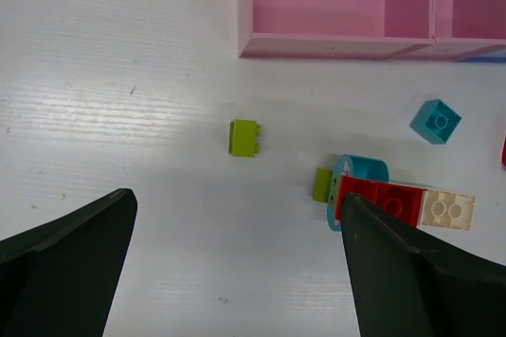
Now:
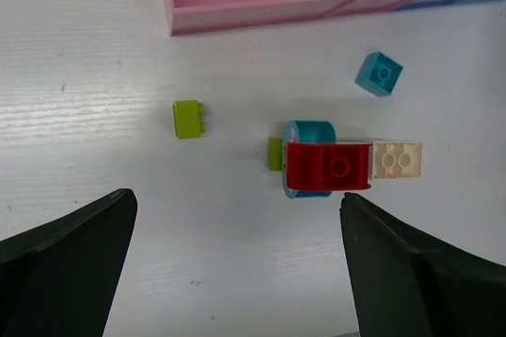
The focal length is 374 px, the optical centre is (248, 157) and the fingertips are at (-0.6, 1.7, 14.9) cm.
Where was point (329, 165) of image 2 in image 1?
[382, 203]
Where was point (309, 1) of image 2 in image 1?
[376, 42]
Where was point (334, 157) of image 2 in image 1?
[388, 196]
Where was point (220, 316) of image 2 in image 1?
out of view
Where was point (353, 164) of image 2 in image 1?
[406, 206]
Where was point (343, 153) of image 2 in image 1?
[397, 194]
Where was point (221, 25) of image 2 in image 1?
[289, 53]
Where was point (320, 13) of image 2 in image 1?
[385, 55]
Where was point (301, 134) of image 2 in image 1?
[354, 169]
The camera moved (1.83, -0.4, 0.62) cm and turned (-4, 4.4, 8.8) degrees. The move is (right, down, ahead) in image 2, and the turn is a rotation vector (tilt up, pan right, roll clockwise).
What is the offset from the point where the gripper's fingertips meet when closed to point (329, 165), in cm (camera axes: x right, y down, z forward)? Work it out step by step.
Same point in image 1: (382, 203)
Lens distortion: small, but the parallax is too slight for a reliable depth
Depth ≈ 24.9 cm
Right of the camera = (x − centre x) × depth / focal length = (329 − 248) × 24.9 / 374 = 5.4 cm
Down from the camera = (y − centre y) × depth / focal length = (165 − 157) × 24.9 / 374 = 0.5 cm
Offset = (right, down, depth) − fingertips = (5.4, 0.5, 24.9) − (-0.6, 1.7, 14.9) = (6.0, -1.2, 10.0) cm
Would closing now pinch that exact spot? no
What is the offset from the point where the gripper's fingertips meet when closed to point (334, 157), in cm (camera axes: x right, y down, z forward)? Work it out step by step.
Same point in image 1: (388, 196)
Lens distortion: small
With the camera's turn undone = (388, 196) rotated by (4, -4.4, -8.8) degrees = (358, 150)
Disparity in x = 358 − 334 = 24 px
Pixels from centre = 358 − 248 = 110 px
Depth = (focal length × move right − pixels from centre × move ahead) / disparity = (374 × 1.83 − 110 × 0.62) / 24 = (684.42 − 68.2) / 24 = 616.22 / 24 = 25.7 cm
Right of the camera = (x − centre x) × depth / focal length = (334 − 248) × 25.7 / 374 = 5.9 cm
Down from the camera = (y − centre y) × depth / focal length = (157 − 157) × 25.7 / 374 = 0.0 cm
Offset = (right, down, depth) − fingertips = (5.9, 0.0, 25.7) − (-0.6, 1.7, 14.9) = (6.5, -1.7, 10.8) cm
Would closing now pinch that exact spot? no
